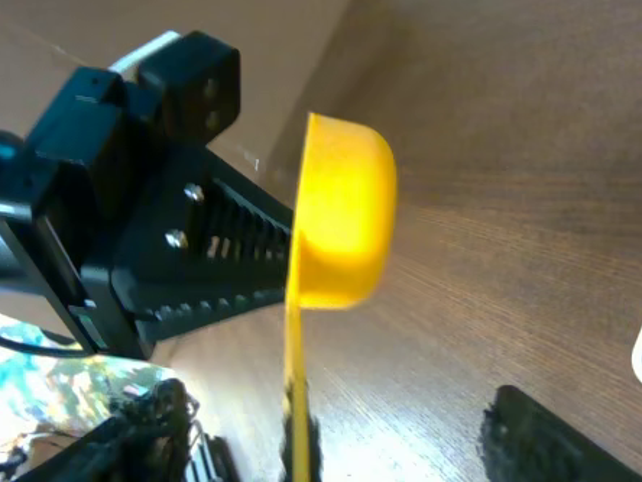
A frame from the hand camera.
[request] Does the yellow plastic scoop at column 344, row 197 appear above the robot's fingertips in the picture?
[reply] Yes
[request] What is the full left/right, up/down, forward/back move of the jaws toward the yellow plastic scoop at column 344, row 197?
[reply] Right 0 mm, then up 25 mm, then forward 53 mm
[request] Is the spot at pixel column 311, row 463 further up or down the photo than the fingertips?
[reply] Down
